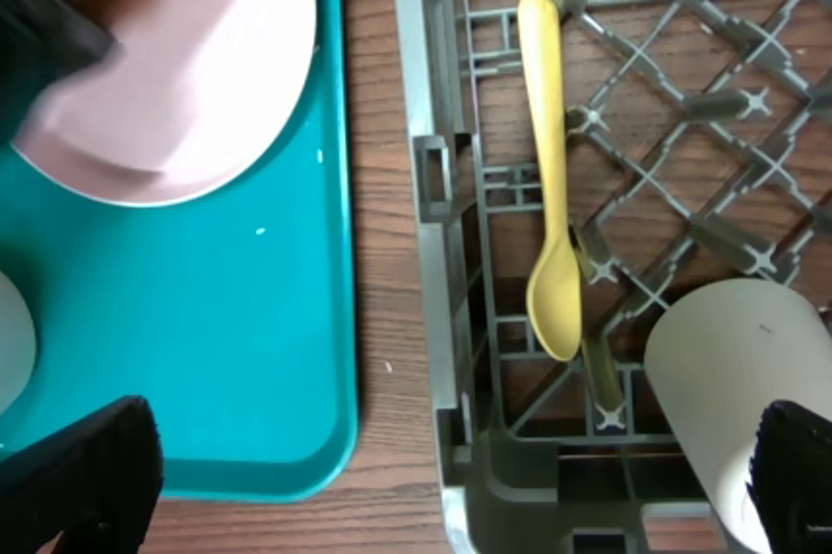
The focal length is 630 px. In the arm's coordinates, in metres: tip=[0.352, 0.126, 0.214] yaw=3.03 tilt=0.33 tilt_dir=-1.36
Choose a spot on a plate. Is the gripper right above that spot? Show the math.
Plate: pixel (156, 126)
Going straight down, the gripper lands at: (503, 224)
Error right in the picture ~ -0.180 m
Error up in the picture ~ 0.046 m
Picture right, in the arm's axes = (cos(yaw), sin(yaw)) = (cos(3.03), sin(3.03)) = (-0.994, 0.111)
Picture up, in the arm's axes = (-sin(yaw), cos(yaw)) = (-0.111, -0.994)
Move = error right * picture right + error up * picture up = -0.180 * (-0.994, 0.111) + 0.046 * (-0.111, -0.994) = (0.174, -0.066) m
New position = tip + move = (0.352, 0.126) + (0.174, -0.066) = (0.526, 0.060) m
Length of the move = sqrt(0.174**2 + (-0.066)**2) = 0.186 m
Lined up (within 0.02 m)? 0.186 >= 0.02, so no
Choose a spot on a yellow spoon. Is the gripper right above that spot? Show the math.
Yellow spoon: pixel (557, 272)
Going straight down, the gripper lands at: (503, 224)
Error right in the picture ~ 0.024 m
Error up in the picture ~ -0.015 m
Picture right, in the arm's axes = (cos(yaw), sin(yaw)) = (cos(3.03), sin(3.03)) = (-0.994, 0.111)
Picture up, in the arm's axes = (-sin(yaw), cos(yaw)) = (-0.111, -0.994)
Move = error right * picture right + error up * picture up = 0.024 * (-0.994, 0.111) + (-0.015) * (-0.111, -0.994) = (-0.022, 0.018) m
New position = tip + move = (0.352, 0.126) + (-0.022, 0.018) = (0.330, 0.144) m
Length of the move = sqrt((-0.022)**2 + 0.018**2) = 0.028 m
Lined up (within 0.02 m)? 0.028 >= 0.02, so no
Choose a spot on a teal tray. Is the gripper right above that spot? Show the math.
Teal tray: pixel (191, 295)
Going straight down, the gripper lands at: (503, 224)
Error right in the picture ~ -0.167 m
Error up in the picture ~ -0.044 m
Picture right, in the arm's axes = (cos(yaw), sin(yaw)) = (cos(3.03), sin(3.03)) = (-0.994, 0.111)
Picture up, in the arm's axes = (-sin(yaw), cos(yaw)) = (-0.111, -0.994)
Move = error right * picture right + error up * picture up = -0.167 * (-0.994, 0.111) + (-0.044) * (-0.111, -0.994) = (0.171, 0.025) m
New position = tip + move = (0.352, 0.126) + (0.171, 0.025) = (0.523, 0.151) m
Length of the move = sqrt(0.171**2 + 0.025**2) = 0.173 m
Lined up (within 0.02 m)? 0.173 >= 0.02, so no
